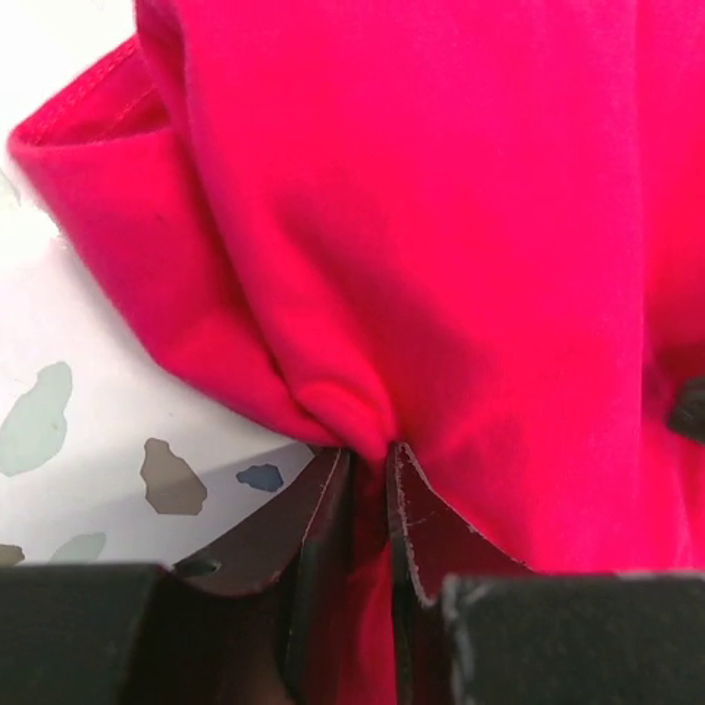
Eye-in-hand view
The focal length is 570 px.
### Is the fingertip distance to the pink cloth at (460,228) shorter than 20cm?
Yes.

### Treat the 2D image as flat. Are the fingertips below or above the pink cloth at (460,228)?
Below.

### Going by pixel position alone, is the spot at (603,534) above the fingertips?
No.

